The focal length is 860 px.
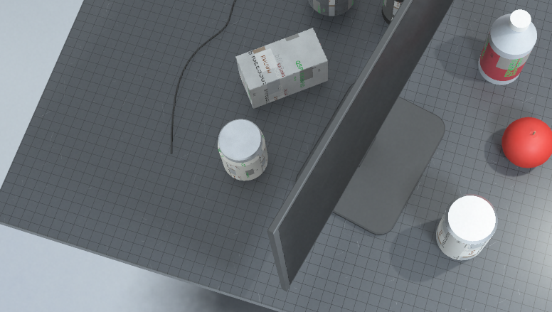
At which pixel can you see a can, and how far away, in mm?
(466,227), 1197 mm

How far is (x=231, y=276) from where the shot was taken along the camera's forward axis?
4.275 feet

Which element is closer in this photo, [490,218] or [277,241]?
[277,241]

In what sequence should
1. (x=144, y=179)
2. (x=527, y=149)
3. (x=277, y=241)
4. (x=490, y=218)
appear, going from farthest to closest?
1. (x=144, y=179)
2. (x=527, y=149)
3. (x=490, y=218)
4. (x=277, y=241)

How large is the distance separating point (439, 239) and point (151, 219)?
1.454ft

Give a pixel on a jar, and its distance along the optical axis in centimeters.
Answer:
(242, 149), 126.6 centimeters

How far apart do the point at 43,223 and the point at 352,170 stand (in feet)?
1.649

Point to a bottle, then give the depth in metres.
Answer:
(507,47), 1.276 metres

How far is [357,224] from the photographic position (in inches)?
51.60

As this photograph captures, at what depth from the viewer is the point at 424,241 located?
1.305 m

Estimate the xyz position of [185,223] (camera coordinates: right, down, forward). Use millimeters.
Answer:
(-141, 105, 1335)

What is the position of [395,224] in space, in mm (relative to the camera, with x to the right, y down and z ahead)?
(182, 104, 1308)

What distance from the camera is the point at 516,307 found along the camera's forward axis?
126.5 centimetres

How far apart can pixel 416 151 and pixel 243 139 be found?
10.95 inches

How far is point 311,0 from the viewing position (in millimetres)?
1419

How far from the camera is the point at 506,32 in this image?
1.266 metres

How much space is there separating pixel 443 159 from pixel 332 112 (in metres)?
0.191

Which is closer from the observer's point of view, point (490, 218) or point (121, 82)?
point (490, 218)

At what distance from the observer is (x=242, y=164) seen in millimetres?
1278

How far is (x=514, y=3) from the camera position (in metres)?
1.430
